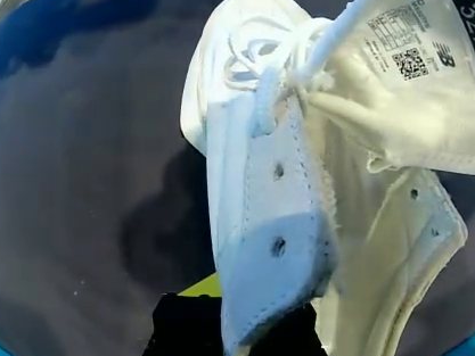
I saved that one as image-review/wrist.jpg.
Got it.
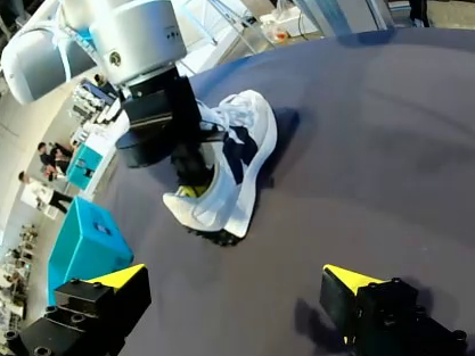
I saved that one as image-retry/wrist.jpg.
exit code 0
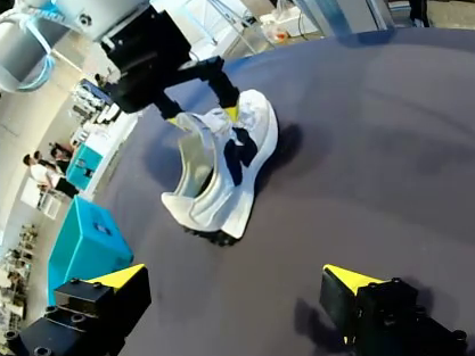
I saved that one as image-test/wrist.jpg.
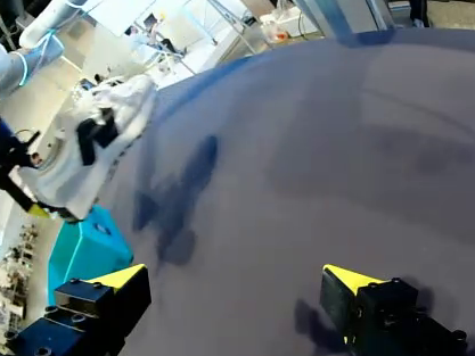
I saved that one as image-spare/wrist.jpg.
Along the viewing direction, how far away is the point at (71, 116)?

About 283 millimeters.

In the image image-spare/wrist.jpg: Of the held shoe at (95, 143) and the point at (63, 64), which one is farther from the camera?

The point at (63, 64).

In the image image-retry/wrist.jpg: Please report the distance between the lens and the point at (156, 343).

About 345 millimeters.

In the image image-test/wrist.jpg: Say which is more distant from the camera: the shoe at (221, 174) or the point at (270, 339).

The shoe at (221, 174).

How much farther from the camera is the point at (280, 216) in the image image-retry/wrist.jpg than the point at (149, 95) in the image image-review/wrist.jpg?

121 millimeters.

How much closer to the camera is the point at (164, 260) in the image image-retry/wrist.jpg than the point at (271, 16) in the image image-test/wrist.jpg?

1743 millimeters.

